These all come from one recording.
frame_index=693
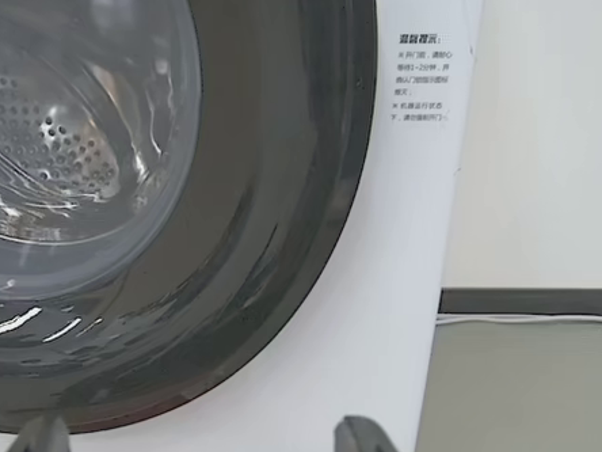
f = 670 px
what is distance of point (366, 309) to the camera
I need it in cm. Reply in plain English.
In this image, the depth of point (366, 309) is roughly 46 centimeters.
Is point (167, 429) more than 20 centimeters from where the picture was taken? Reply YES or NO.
YES
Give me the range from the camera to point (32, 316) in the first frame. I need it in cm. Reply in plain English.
The scene depth at point (32, 316) in the first frame is 46 centimeters.
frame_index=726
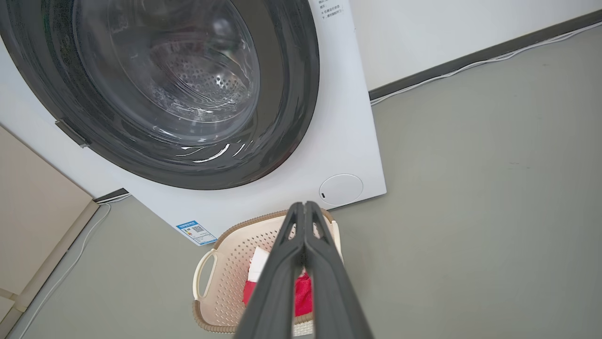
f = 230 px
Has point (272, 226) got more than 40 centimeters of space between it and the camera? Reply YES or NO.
YES
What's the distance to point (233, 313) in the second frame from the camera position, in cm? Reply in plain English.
The camera is separated from point (233, 313) in the second frame by 49 centimeters.
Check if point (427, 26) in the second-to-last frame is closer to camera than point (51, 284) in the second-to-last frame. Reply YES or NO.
YES
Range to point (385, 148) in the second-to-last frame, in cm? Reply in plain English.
The depth of point (385, 148) in the second-to-last frame is 41 centimeters.
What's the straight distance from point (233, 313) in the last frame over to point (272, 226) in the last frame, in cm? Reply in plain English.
Straight-line distance, point (233, 313) in the last frame to point (272, 226) in the last frame: 20 centimeters.
